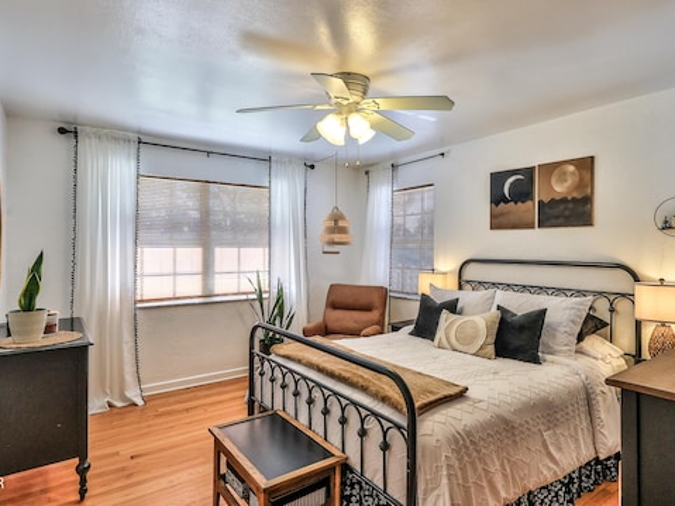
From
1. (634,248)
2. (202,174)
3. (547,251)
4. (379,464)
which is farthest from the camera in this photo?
(202,174)

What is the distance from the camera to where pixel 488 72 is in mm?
2548

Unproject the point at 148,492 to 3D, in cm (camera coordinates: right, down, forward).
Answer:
(-113, 144, 260)

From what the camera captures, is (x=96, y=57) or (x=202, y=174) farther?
(x=202, y=174)

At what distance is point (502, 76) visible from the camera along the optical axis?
2605 mm

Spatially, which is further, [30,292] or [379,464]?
[30,292]

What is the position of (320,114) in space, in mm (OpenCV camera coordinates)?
(-134, -1145, 3510)

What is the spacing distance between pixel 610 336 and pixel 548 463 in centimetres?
148

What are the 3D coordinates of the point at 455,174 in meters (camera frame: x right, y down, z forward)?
(1.23, -0.82, 4.32)

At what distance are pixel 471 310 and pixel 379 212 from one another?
2.20m

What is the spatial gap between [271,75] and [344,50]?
60 centimetres

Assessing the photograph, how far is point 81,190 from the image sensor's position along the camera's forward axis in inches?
155

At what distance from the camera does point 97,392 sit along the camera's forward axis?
3.98 meters

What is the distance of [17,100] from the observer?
10.8 ft

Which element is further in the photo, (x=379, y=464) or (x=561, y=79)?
(x=561, y=79)

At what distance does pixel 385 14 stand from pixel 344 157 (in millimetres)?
3185

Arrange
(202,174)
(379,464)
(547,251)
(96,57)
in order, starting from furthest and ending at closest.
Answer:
1. (202,174)
2. (547,251)
3. (96,57)
4. (379,464)

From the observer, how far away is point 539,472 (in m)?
2.01

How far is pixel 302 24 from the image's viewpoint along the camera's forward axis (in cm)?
205

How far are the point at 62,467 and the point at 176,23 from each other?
2.91m

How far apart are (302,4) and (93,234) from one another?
10.1 feet

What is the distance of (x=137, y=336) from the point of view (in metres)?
4.23

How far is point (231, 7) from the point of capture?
75.9 inches
